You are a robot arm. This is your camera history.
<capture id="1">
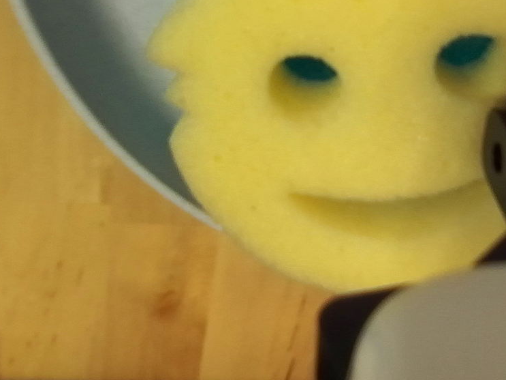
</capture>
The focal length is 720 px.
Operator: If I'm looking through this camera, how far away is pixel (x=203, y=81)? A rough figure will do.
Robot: Approximately 154 mm.
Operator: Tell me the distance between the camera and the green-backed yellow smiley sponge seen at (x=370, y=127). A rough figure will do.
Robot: Its depth is about 156 mm.
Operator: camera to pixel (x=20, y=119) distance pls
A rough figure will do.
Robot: It's 204 mm away.
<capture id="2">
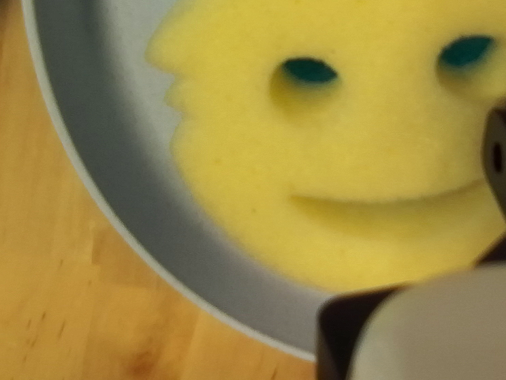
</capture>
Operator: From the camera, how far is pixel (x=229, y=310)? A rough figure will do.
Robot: Around 217 mm.
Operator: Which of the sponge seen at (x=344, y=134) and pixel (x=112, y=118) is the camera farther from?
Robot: Pixel (x=112, y=118) is further.
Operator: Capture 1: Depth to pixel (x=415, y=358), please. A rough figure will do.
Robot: It's roughly 72 mm from the lens.
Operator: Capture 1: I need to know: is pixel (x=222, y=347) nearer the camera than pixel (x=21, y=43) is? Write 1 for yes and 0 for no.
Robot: 0
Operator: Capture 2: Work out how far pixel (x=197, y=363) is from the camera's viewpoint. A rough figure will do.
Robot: About 265 mm from the camera.
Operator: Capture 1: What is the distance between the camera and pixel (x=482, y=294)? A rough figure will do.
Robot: Approximately 76 mm.
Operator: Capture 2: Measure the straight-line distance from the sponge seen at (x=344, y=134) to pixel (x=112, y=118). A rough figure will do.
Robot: My estimate is 68 mm.
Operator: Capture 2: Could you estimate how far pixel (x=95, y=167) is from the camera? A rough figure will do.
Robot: Roughly 187 mm from the viewpoint.
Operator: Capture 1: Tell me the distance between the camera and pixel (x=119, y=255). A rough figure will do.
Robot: Pixel (x=119, y=255) sits about 239 mm away.
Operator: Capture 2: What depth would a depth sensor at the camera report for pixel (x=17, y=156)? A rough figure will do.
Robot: Depth: 211 mm.
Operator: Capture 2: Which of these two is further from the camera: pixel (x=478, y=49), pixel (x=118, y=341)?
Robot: Probably pixel (x=118, y=341).
